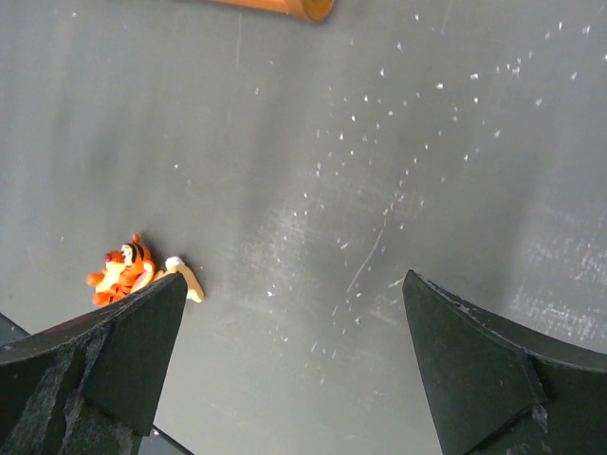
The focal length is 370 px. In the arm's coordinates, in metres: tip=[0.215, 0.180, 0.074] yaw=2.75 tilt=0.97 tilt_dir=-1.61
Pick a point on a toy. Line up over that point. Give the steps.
Toy: at (129, 270)
Going straight down, the gripper lands at: (346, 268)
Gap right in the image ≈ -0.150 m
Gap up in the image ≈ -0.007 m
Image right, in the arm's axes = (cos(yaw), sin(yaw)) = (cos(2.75), sin(2.75)) = (-0.924, 0.382)
Image up, in the arm's axes = (-sin(yaw), cos(yaw)) = (-0.382, -0.924)
Move = gap right × image right + gap up × image up = -0.150 × (-0.924, 0.382) + (-0.007) × (-0.382, -0.924) = (0.141, -0.051) m
Goal = tip + move = (0.215, 0.180) + (0.141, -0.051) = (0.356, 0.129) m
Distance to move = √(0.141² + (-0.051)²) = 0.150 m
Lined up before the move (within 0.02 m)? 0.150 ≥ 0.02, so no
